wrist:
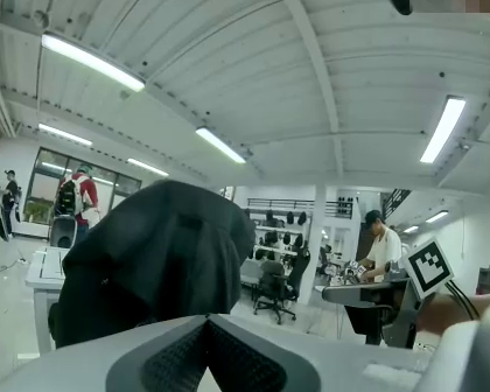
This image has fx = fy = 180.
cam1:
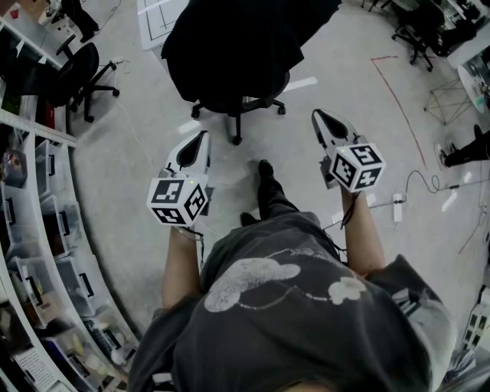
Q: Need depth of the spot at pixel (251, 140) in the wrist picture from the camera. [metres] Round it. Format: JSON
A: {"result_m": 3.4}
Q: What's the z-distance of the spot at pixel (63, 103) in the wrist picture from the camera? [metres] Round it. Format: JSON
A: {"result_m": 2.1}
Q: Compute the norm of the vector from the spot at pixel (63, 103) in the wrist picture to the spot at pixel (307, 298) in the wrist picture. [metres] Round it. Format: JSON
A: {"result_m": 6.4}
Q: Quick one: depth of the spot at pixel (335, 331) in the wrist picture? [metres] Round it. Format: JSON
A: {"result_m": 2.2}
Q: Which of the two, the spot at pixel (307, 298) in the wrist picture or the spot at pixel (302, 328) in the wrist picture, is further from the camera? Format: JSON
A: {"result": "spot at pixel (307, 298) in the wrist picture"}
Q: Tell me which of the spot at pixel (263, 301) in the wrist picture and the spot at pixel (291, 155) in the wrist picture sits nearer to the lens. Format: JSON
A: {"result": "spot at pixel (263, 301) in the wrist picture"}
